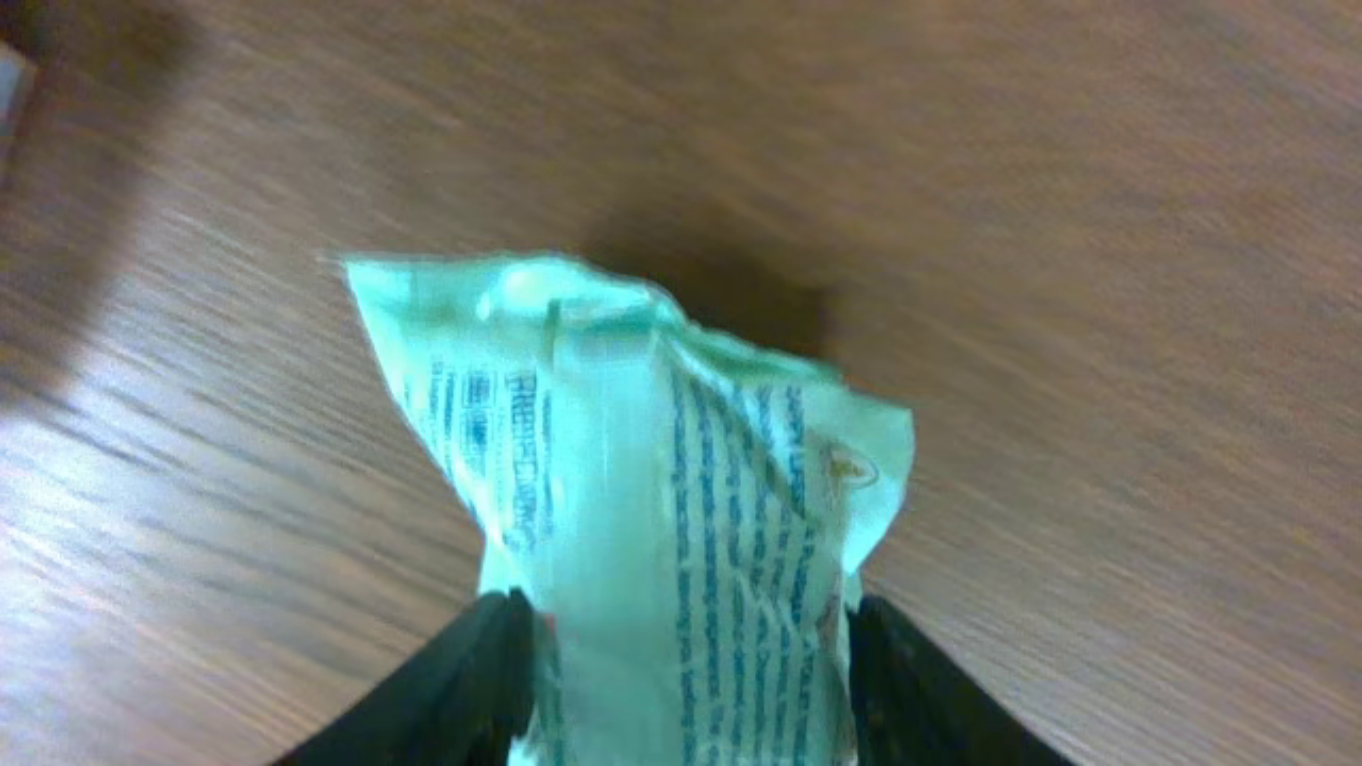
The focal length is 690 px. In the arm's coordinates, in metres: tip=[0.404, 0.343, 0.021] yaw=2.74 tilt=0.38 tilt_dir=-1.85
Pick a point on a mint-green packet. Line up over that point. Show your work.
Mint-green packet: at (641, 490)
Going straight down, the gripper lands at: (673, 634)
Error right in the picture ≈ -0.003 m
Error up in the picture ≈ 0.023 m
Picture right, in the arm's axes = (cos(yaw), sin(yaw)) = (cos(2.74), sin(2.74)) = (-0.920, 0.391)
Picture up, in the arm's axes = (-sin(yaw), cos(yaw)) = (-0.391, -0.920)
Move = error right · picture right + error up · picture up = -0.003 · (-0.920, 0.391) + 0.023 · (-0.391, -0.920) = (-0.006, -0.022) m
New position = tip + move = (0.404, 0.343) + (-0.006, -0.022) = (0.398, 0.321) m
Distance to move = √((-0.006)² + (-0.022)²) = 0.023 m
Lined up before moving (within 0.02 m)? 0.023 ≥ 0.02, so no
